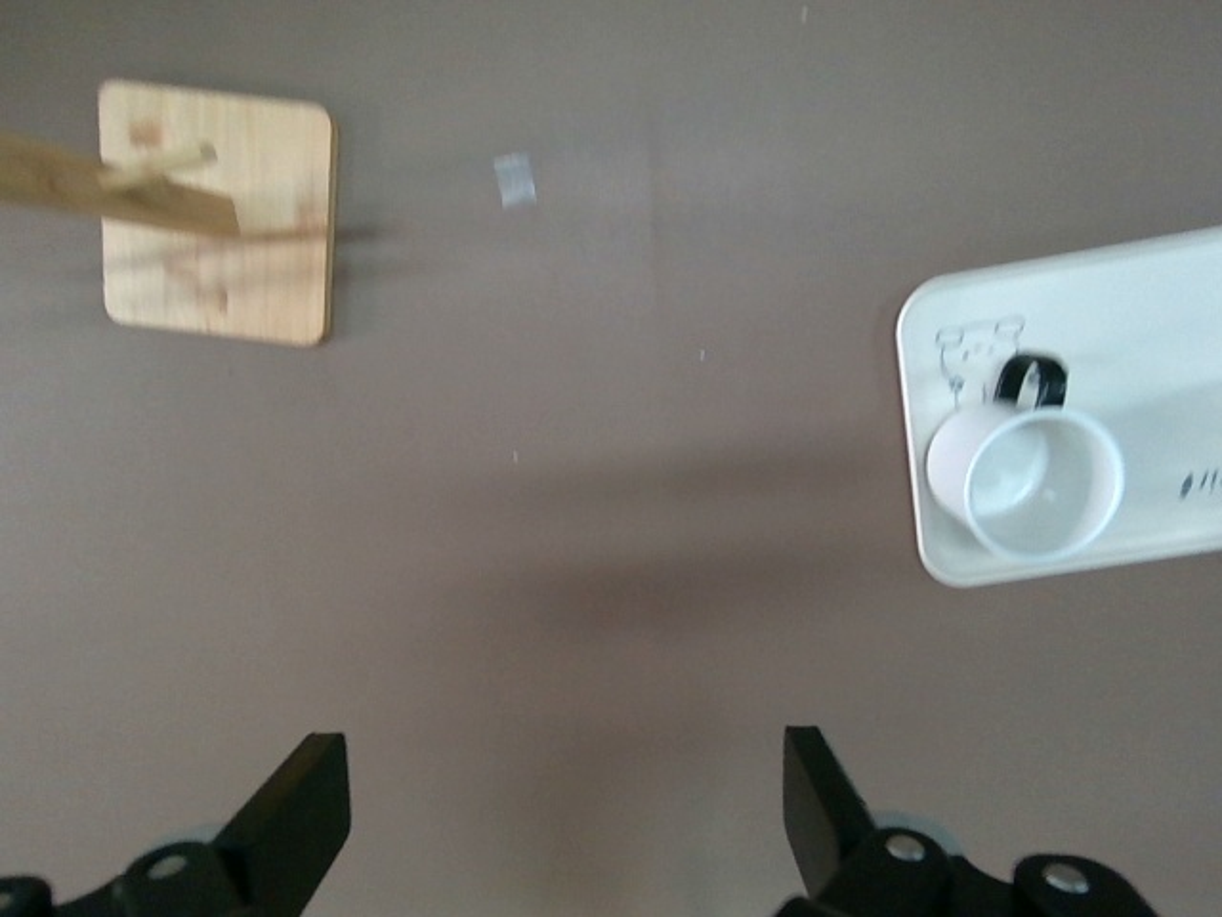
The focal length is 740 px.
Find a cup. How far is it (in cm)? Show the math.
Pixel: (1028, 476)
Opposite edges: (975, 408), (1099, 535)
Apparent span = sqrt((1099 - 975)^2 + (535 - 408)^2) = 177 px
True span: about 11.5 cm
Distance from the camera = focal length * true span / apparent span = 740 * 11.5 / 177 = 48.1 cm
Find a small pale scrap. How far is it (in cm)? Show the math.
Pixel: (516, 176)
Opposite edges: (510, 156), (520, 204)
Apparent span = sqrt((520 - 510)^2 + (204 - 156)^2) = 49 px
True span: about 3.3 cm
Distance from the camera = focal length * true span / apparent span = 740 * 3.3 / 49 = 49.8 cm
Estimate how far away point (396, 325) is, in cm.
52.5
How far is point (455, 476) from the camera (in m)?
0.544
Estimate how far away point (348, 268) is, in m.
0.519
